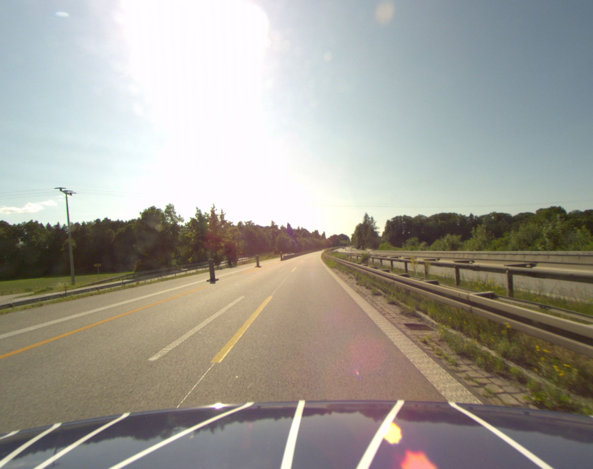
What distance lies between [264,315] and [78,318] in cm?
509

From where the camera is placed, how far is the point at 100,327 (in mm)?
6812

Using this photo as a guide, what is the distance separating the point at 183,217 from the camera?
234 ft

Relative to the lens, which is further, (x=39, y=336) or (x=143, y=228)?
(x=143, y=228)

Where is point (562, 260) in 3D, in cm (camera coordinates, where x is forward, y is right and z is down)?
(1254, 1168, 114)

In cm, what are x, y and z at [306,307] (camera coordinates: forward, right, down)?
(845, 29, 216)

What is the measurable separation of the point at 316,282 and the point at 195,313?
790cm

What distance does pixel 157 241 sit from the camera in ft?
199

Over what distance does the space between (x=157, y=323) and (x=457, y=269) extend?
24.9 ft

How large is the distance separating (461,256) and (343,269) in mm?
8650

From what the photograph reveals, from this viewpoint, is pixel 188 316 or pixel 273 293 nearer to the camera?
pixel 188 316

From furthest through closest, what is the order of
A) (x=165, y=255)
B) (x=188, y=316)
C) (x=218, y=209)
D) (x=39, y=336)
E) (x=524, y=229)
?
(x=165, y=255) → (x=218, y=209) → (x=524, y=229) → (x=188, y=316) → (x=39, y=336)

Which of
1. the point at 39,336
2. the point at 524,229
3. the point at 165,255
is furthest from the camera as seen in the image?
the point at 165,255

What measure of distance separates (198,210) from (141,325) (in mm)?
31592

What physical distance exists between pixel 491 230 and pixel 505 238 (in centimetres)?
380

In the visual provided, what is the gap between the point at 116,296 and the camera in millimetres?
11946

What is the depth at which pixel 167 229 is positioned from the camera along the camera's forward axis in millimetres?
61866

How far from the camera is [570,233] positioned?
20.9m

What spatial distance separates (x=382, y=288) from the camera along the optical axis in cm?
1038

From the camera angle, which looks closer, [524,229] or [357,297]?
[357,297]

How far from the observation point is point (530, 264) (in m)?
14.3

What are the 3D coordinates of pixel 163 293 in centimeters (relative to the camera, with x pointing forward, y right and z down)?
(1256, -574, 255)

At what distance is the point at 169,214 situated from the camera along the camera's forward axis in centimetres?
6859
